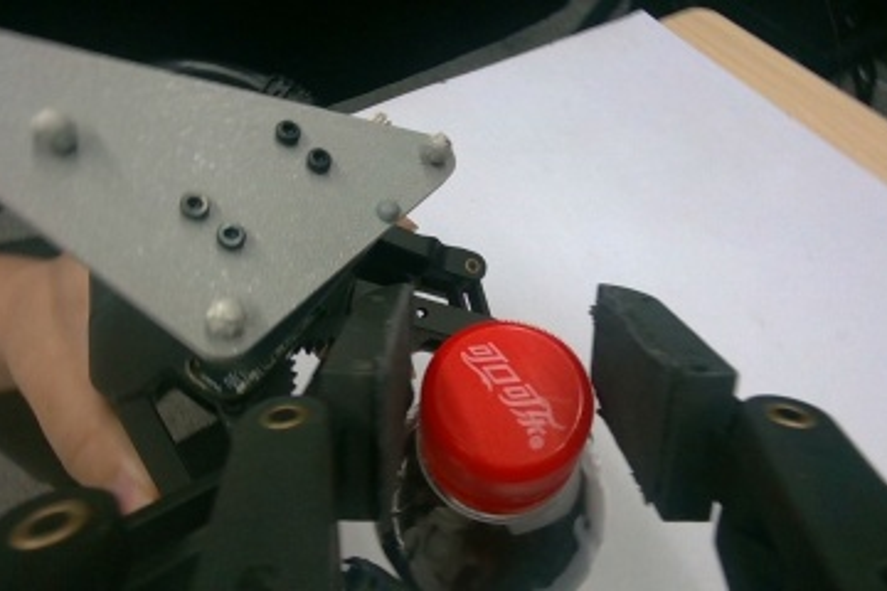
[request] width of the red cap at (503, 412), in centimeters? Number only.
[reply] 2.7
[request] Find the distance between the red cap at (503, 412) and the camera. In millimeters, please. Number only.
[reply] 85
